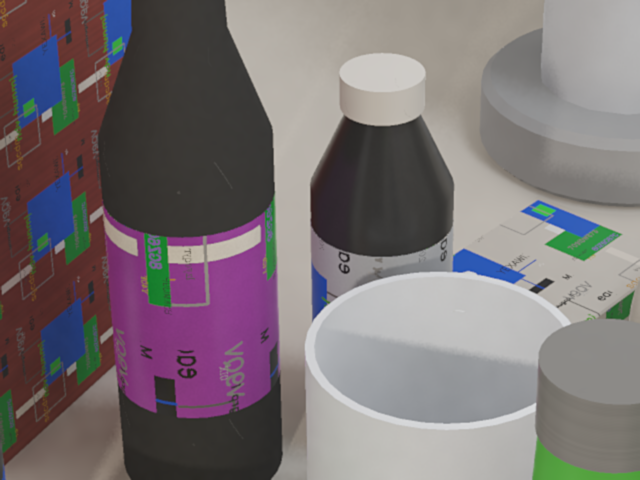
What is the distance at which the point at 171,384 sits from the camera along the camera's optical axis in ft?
2.287

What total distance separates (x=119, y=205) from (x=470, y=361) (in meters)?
0.137

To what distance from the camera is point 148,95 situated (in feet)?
2.128

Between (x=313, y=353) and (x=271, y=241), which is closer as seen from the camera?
(x=313, y=353)

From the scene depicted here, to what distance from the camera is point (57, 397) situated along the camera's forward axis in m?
0.767

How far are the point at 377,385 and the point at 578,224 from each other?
172 mm

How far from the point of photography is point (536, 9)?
1081 millimetres

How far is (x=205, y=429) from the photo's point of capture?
707mm

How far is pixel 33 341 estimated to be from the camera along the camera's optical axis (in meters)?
0.741

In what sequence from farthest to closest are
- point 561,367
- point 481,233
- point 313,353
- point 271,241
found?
point 481,233
point 271,241
point 313,353
point 561,367

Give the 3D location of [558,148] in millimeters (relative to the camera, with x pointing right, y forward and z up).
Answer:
(107, 893, 41)

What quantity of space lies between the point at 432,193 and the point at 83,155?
13.5cm

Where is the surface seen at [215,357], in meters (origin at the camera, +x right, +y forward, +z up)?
(-0.036, 0.691, -0.041)

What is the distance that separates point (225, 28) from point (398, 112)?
7.2cm

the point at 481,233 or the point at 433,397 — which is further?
the point at 481,233

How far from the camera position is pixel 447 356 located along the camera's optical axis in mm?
703

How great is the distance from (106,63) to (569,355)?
1.220 ft

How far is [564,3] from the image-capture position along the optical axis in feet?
2.927

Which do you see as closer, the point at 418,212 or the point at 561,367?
the point at 561,367

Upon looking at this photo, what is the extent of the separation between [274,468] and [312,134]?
0.867 feet

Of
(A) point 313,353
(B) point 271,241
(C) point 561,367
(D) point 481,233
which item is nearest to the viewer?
(C) point 561,367

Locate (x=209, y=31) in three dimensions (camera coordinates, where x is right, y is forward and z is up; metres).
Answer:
(-0.036, 0.644, 0.068)

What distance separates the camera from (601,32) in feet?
2.906
